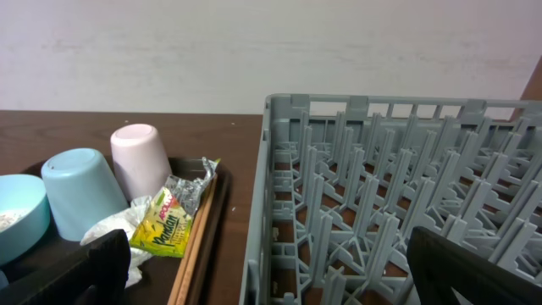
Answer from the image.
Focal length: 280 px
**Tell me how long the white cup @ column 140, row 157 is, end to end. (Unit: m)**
0.095 m

